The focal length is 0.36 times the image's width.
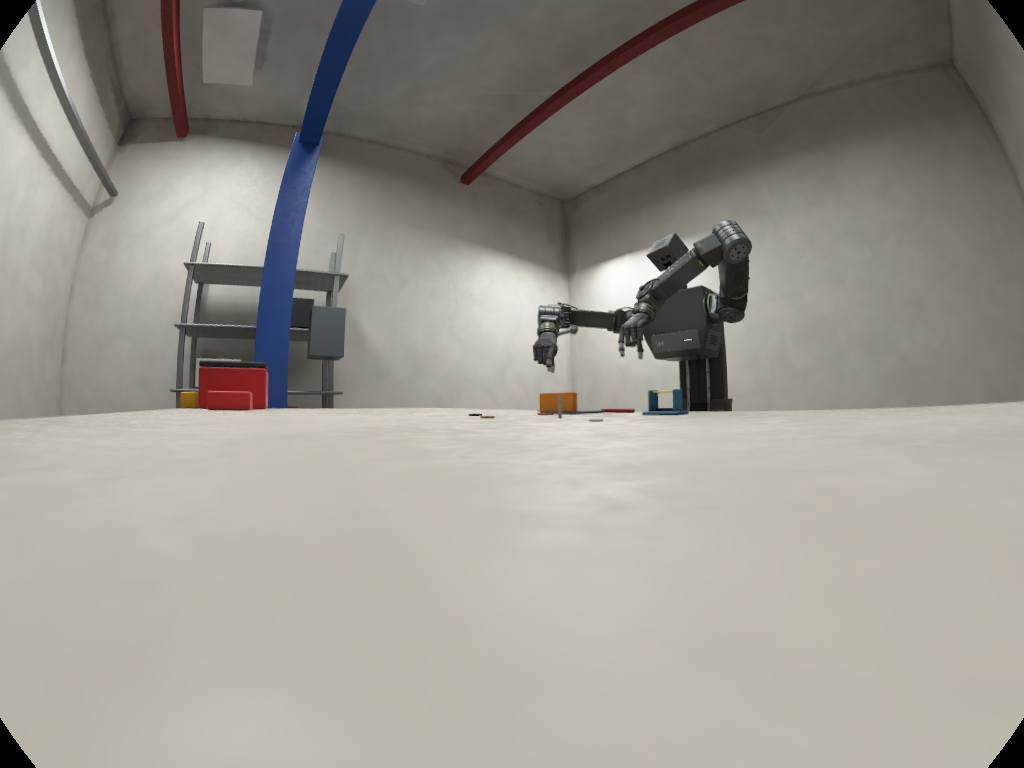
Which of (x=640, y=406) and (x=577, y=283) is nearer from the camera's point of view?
(x=640, y=406)

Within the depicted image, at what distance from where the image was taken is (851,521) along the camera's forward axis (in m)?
0.073

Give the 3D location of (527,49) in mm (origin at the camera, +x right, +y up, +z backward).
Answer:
(139, 3007, -2347)

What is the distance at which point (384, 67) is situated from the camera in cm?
242.3

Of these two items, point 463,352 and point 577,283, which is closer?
point 463,352

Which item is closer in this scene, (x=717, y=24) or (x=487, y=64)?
(x=717, y=24)

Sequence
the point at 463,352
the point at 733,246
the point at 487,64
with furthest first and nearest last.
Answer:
1. the point at 463,352
2. the point at 487,64
3. the point at 733,246

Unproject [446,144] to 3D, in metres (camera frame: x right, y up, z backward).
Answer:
(-0.801, 2.928, -3.803)

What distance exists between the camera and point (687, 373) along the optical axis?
133.4cm

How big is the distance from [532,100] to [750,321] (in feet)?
10.482

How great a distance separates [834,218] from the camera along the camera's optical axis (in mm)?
2255

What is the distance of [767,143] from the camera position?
2674 mm

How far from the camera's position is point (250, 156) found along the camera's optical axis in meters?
2.716

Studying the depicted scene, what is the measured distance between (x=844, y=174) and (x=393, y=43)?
4.326 metres

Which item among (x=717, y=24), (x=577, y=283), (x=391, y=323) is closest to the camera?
(x=717, y=24)

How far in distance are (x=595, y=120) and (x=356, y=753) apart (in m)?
4.584

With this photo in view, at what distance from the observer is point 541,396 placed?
3.604 ft

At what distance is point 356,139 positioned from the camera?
3.434 m

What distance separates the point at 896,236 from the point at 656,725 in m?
3.997

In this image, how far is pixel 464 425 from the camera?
0.605 meters

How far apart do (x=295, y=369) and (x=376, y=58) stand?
3.086m

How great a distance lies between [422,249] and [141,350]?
323.3 cm

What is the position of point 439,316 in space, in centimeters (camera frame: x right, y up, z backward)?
(-81.8, 76.1, -405.7)
